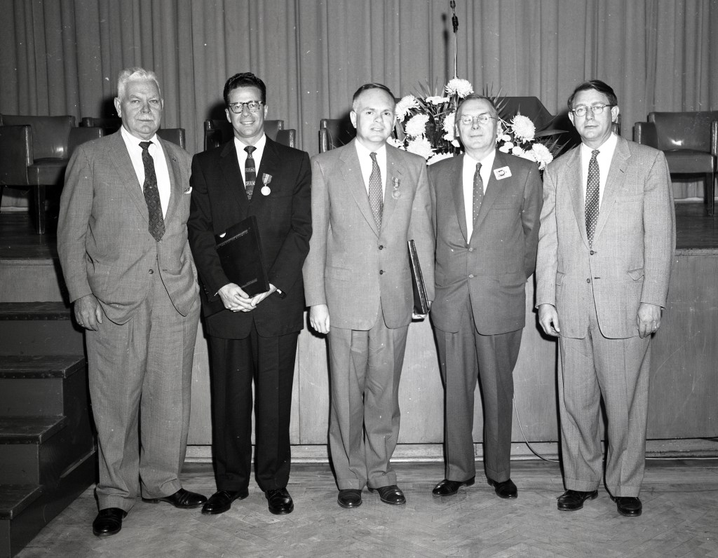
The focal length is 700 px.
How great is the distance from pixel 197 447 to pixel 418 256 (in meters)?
1.56

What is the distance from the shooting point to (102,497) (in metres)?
2.80

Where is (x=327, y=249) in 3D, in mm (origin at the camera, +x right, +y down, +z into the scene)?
(-132, -120, 2877)

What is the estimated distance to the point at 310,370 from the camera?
11.3 ft

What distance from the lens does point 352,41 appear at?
7523 millimetres

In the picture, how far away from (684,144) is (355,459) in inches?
186

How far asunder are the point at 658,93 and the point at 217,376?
6.46 m

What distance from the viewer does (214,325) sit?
111 inches

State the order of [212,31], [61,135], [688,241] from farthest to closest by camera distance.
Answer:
1. [212,31]
2. [61,135]
3. [688,241]

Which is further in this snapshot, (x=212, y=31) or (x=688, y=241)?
(x=212, y=31)

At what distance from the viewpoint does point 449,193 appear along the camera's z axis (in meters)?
2.93

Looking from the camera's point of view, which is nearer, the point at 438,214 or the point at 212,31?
the point at 438,214

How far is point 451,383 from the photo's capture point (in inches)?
117

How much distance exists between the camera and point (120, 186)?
274cm

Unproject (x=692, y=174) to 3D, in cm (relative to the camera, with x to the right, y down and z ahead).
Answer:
(346, -109, 722)

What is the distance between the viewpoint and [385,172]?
2855 millimetres

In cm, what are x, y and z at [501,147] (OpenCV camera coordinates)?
(69, -63, 335)

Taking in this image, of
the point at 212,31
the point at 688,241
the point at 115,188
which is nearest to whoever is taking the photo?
the point at 115,188

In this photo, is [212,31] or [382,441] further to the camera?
[212,31]

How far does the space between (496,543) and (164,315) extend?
1.57m

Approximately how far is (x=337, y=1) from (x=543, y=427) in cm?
558

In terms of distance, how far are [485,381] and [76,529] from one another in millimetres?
1759

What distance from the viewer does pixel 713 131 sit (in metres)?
5.71
